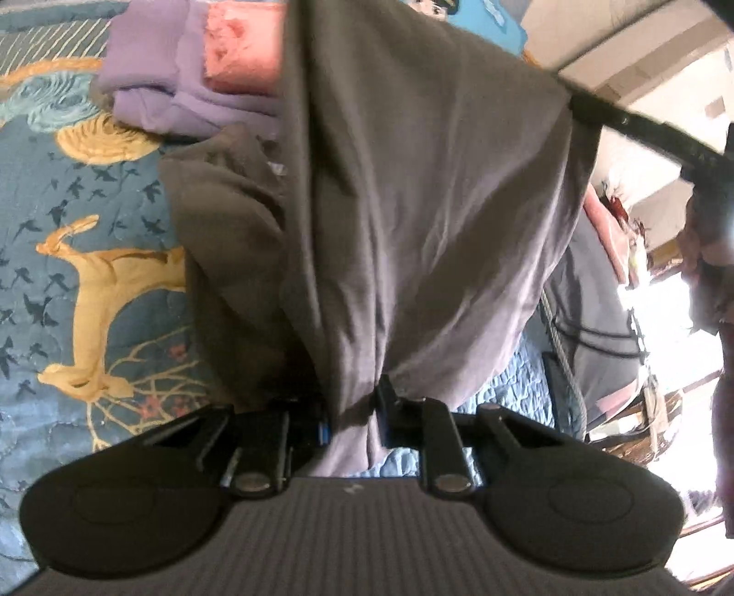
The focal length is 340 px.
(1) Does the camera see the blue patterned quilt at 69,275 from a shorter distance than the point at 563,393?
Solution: Yes
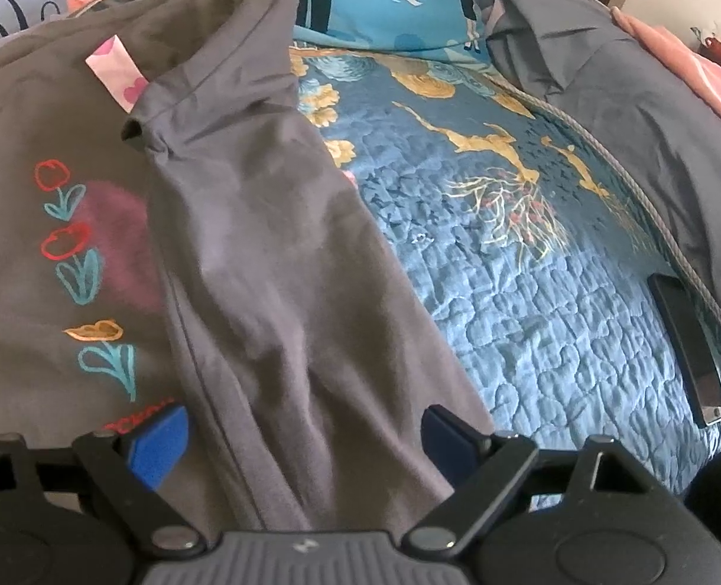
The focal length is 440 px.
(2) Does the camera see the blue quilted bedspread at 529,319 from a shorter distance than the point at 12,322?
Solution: No
